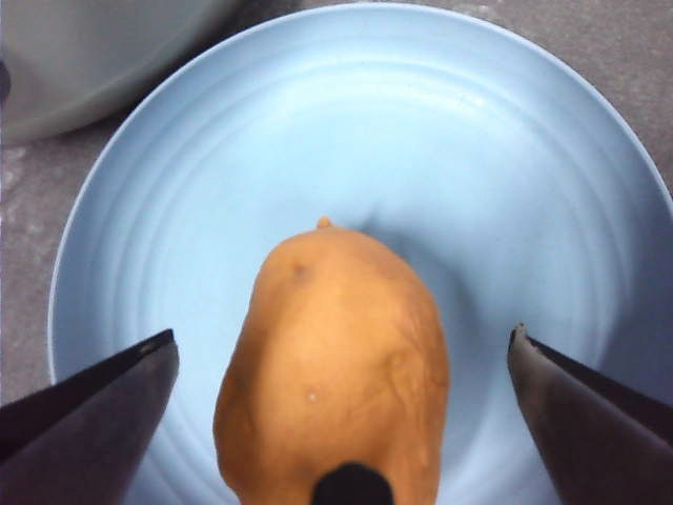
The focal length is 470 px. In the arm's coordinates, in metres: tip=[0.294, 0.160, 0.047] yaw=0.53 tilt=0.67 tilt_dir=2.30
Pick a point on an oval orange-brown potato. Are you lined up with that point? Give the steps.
Oval orange-brown potato: at (337, 348)
Where the gripper would land if lowered vertically: (344, 342)
Offset right in the image ≈ 0.001 m
Offset up in the image ≈ -0.004 m
Image right, in the arm's axes = (cos(yaw), sin(yaw)) = (cos(0.53), sin(0.53)) = (0.863, 0.506)
Image up, in the arm's axes = (-sin(yaw), cos(yaw)) = (-0.506, 0.863)
Move = offset right · image right + offset up · image up = 0.001 · (0.863, 0.506) + (-0.004) · (-0.506, 0.863) = (0.003, -0.003) m
New position = tip + move = (0.294, 0.160) + (0.003, -0.003) = (0.297, 0.157) m
Distance to move = √(0.003² + (-0.003)²) = 0.004 m
Lined up (within 0.02 m)? 0.004 < 0.02, so yes
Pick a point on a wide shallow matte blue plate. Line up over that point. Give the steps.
Wide shallow matte blue plate: at (347, 126)
Where the gripper would land if lowered vertically: (344, 342)
Offset right in the image ≈ -0.004 m
Offset up in the image ≈ 0.085 m
Image right, in the arm's axes = (cos(yaw), sin(yaw)) = (cos(0.53), sin(0.53)) = (0.863, 0.506)
Image up, in the arm's axes = (-sin(yaw), cos(yaw)) = (-0.506, 0.863)
Move = offset right · image right + offset up · image up = -0.004 · (0.863, 0.506) + 0.085 · (-0.506, 0.863) = (-0.046, 0.071) m
New position = tip + move = (0.294, 0.160) + (-0.046, 0.071) = (0.248, 0.231) m
Distance to move = √((-0.046)² + 0.071²) = 0.085 m
Lined up to begin with (within 0.02 m)? 0.085 ≥ 0.02, so no
